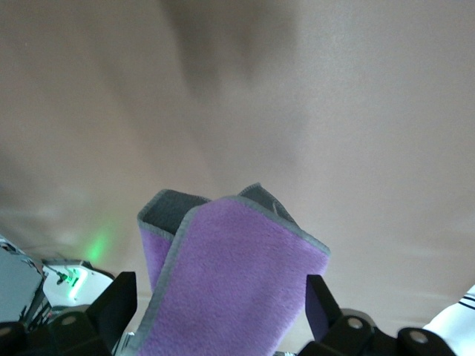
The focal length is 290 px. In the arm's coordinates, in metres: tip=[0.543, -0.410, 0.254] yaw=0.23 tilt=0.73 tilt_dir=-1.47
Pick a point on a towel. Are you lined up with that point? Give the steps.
Towel: at (228, 297)
Going straight down, the gripper lands at: (231, 224)
Offset right in the picture ≈ 0.003 m
Offset up in the picture ≈ -0.018 m
Picture right, in the arm's axes = (cos(yaw), sin(yaw)) = (cos(0.23), sin(0.23)) = (0.974, 0.228)
Picture up, in the arm's axes = (-sin(yaw), cos(yaw)) = (-0.228, 0.974)
Move = offset right × picture right + offset up × picture up = 0.003 × (0.974, 0.228) + (-0.018) × (-0.228, 0.974) = (0.007, -0.017) m
Target = tip + move = (0.543, -0.410) + (0.007, -0.017) = (0.550, -0.427) m
Length of the move = √(0.007² + (-0.017)²) = 0.018 m
Lined up (within 0.02 m)? 0.018 < 0.02, so yes
